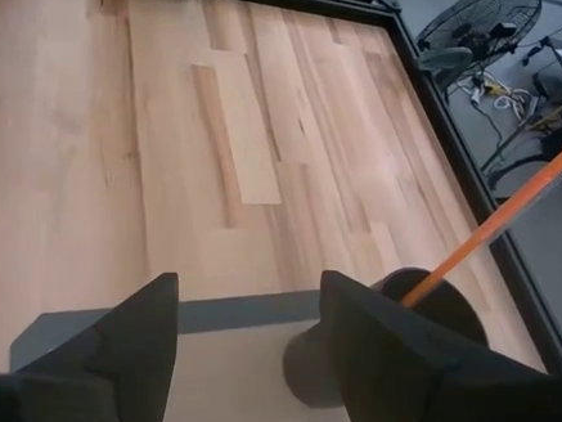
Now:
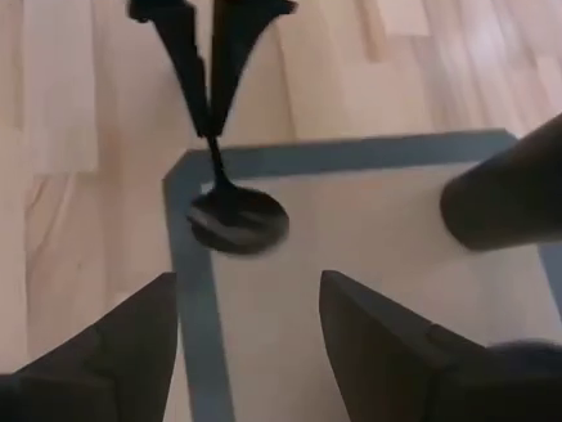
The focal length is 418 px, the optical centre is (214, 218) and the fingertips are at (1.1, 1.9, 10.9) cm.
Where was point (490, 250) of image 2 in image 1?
[326, 407]
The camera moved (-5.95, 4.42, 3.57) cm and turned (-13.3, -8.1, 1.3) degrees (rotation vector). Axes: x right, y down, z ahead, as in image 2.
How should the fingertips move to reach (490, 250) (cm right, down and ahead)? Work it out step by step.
In image 1: (326, 407)
Lens distortion: small
With the camera's turn undone = (326, 407) rotated by (13.3, 8.1, -1.3) degrees = (385, 302)
Disparity in x = 385 - 490 = -105 px
Pixels from centre = 385 - 214 = 171 px
Depth = (focal length * move right - pixels from centre * move ahead) / disparity = (418 * (-5.95) - 171 * 3.57) / (-105) = (-2487.1 - 610.47) / (-105) = -3097.57 / (-105) = 29.5 cm
Right of the camera ~ 19.7 cm
Down from the camera ~ 2.3 cm
From the fingertips = (right, down, depth) - fingertips = (19.7, 2.3, 29.5) - (1.1, 1.9, 10.9) = (18.6, 0.4, 18.6) cm
Is that point where the fingertips would close? no
